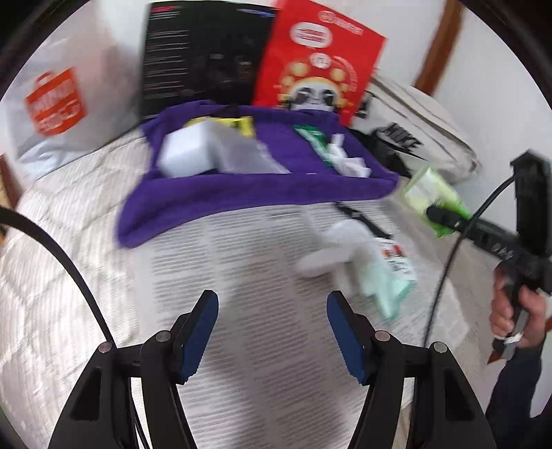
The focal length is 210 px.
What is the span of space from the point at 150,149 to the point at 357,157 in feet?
1.12

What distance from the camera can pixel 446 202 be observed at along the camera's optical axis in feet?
0.52

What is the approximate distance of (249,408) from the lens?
113 mm

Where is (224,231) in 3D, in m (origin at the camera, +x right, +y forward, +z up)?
(-0.046, 0.199, 0.007)

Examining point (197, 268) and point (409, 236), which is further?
point (409, 236)

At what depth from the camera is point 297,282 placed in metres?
0.18

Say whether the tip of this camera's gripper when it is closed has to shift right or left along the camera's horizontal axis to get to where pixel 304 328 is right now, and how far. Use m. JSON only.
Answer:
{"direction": "right", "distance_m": 0.026}

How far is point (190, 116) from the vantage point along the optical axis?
283 mm

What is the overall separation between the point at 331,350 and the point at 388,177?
0.26 metres

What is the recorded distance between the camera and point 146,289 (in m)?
0.15

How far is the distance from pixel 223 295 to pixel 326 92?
1.333 ft

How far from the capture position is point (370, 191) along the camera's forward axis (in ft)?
0.91

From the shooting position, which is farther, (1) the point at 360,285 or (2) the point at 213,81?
(2) the point at 213,81

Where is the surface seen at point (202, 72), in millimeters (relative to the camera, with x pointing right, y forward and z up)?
(-116, 255, 275)

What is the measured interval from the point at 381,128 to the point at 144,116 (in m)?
0.48

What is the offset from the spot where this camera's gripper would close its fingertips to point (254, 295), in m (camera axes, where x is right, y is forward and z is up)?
(-0.015, 0.038, -0.011)

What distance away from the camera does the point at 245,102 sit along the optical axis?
331 millimetres

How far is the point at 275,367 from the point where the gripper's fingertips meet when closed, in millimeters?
60

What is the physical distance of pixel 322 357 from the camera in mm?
146

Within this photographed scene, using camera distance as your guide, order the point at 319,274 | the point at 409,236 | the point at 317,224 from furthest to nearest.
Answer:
1. the point at 409,236
2. the point at 317,224
3. the point at 319,274

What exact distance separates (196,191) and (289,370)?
0.560ft

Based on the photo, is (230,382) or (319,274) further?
(319,274)

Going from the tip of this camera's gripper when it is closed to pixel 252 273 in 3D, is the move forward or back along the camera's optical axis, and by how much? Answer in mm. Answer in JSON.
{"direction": "forward", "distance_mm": 49}

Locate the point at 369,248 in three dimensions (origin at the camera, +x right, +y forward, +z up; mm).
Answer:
(113, 230, -10)

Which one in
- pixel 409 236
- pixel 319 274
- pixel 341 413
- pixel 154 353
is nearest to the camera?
pixel 154 353

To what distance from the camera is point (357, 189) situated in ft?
0.87

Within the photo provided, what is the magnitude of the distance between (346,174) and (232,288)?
23.4 cm
